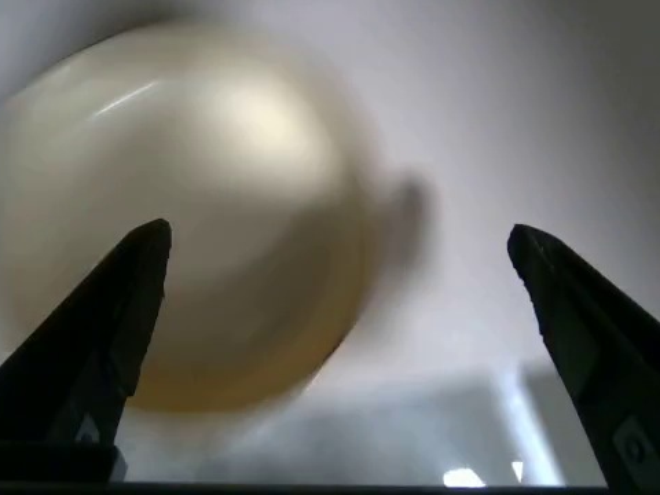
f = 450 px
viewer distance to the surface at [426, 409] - 0.558 m
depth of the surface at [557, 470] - 0.551 m
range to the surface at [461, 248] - 0.200 m
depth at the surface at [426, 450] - 0.553 m
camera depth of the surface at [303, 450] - 0.555 m
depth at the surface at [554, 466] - 0.551 m
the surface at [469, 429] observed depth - 0.554 m
